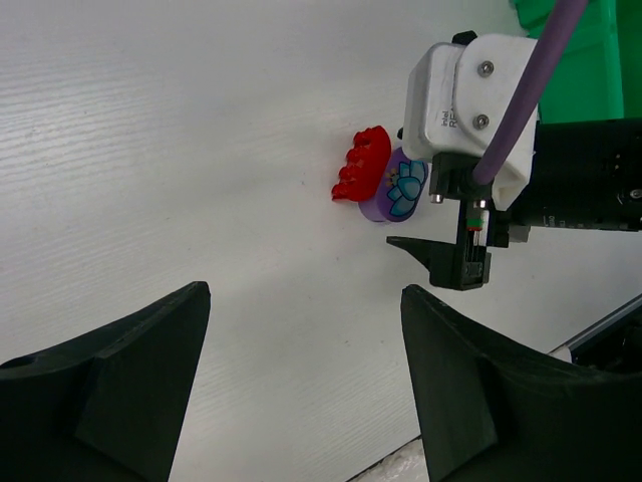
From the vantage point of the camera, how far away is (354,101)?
323mm

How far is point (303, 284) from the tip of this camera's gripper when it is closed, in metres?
0.168

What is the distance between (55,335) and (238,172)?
0.164 metres

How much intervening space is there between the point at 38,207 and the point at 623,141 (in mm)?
325

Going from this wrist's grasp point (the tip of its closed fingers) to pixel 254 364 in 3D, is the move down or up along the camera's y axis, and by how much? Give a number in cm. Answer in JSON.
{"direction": "down", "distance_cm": 7.4}

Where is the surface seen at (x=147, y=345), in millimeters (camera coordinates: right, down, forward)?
(-42, 25, 97)

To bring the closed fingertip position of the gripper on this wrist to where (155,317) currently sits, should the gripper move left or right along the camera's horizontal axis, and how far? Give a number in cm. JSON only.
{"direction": "left", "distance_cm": 3.8}

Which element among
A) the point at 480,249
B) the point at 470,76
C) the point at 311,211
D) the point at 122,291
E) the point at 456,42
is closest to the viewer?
the point at 470,76

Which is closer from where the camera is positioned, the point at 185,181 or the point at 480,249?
the point at 480,249

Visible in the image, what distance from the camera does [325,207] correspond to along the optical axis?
31.9 centimetres

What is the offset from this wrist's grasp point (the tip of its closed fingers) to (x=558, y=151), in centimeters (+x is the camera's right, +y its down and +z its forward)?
(12.5, -6.4, 4.3)

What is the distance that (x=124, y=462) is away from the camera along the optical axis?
0.086 metres

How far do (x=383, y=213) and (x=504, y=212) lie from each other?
0.107m

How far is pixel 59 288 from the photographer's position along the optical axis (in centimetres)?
25.2

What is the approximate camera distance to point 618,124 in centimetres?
18.4

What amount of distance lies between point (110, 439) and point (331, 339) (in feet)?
0.847

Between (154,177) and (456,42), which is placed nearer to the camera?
(456,42)

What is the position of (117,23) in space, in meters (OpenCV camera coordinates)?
(-0.131, -0.146, 0.254)

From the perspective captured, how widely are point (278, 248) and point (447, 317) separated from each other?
0.212 metres

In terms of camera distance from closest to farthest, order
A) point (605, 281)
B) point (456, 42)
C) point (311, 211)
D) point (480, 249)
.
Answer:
point (456, 42), point (480, 249), point (311, 211), point (605, 281)

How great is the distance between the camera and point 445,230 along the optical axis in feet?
1.204

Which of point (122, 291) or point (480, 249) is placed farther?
point (122, 291)

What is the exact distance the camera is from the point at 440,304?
0.118 meters

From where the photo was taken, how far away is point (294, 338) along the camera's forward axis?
316 mm

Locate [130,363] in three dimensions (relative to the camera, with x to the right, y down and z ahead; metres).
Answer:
(-0.042, 0.026, 0.088)

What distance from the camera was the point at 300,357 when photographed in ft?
1.048

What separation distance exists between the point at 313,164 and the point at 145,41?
143mm
